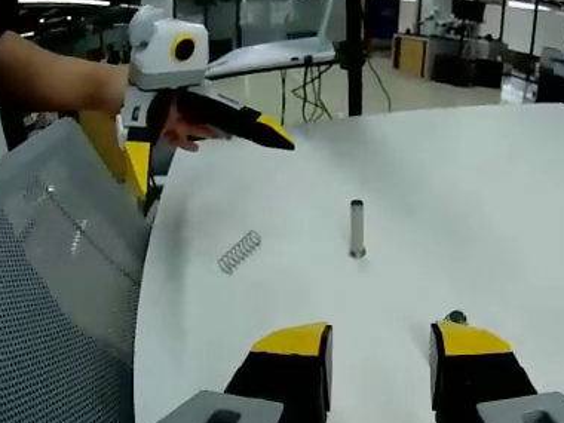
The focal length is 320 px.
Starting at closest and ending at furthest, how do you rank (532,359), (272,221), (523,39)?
1. (532,359)
2. (272,221)
3. (523,39)

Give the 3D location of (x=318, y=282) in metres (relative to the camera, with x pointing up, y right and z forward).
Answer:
(-0.062, 0.030, 0.270)

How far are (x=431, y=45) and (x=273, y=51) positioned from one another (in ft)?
16.106

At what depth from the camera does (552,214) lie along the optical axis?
11.06 inches

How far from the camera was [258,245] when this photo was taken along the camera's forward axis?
324 millimetres

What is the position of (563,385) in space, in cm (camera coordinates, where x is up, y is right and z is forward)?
(-13.2, 18.0, 12.7)

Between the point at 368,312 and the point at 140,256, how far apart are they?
0.257 m

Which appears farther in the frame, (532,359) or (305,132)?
(305,132)

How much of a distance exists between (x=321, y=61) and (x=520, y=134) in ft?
1.448

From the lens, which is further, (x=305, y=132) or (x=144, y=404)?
(x=305, y=132)

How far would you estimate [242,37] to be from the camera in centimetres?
511.5

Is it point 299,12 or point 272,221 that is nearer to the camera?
point 272,221

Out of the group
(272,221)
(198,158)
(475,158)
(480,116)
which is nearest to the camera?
(272,221)

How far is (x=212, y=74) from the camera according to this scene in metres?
0.528

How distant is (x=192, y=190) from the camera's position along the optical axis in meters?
0.442

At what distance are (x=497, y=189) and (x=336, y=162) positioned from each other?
24.2 cm

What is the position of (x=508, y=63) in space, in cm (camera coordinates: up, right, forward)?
(276.1, 398.7, 417.2)

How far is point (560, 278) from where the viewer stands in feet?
0.669

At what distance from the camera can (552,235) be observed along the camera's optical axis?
0.829 feet

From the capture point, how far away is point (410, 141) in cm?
50.7

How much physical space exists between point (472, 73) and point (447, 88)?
67.2 centimetres

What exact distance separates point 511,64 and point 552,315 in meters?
6.221

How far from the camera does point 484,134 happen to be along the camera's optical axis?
516mm
